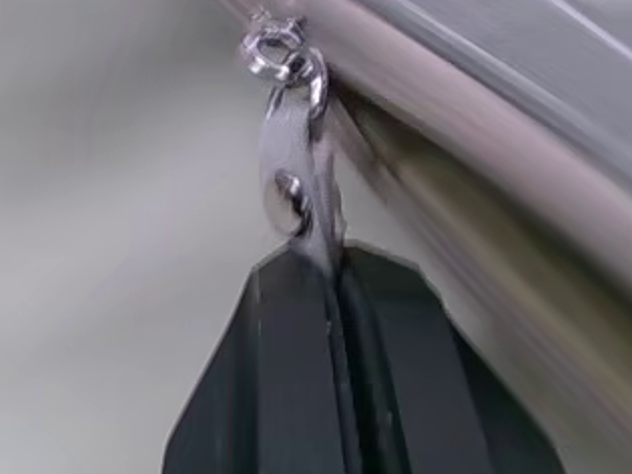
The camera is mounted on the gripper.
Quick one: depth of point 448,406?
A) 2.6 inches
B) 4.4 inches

A

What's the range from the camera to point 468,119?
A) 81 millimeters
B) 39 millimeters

A

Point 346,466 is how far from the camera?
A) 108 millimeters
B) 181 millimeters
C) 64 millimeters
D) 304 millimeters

C

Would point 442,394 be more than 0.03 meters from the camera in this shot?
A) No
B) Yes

B

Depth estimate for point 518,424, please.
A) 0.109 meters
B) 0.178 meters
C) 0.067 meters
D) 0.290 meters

C

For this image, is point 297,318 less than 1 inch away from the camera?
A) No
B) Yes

A

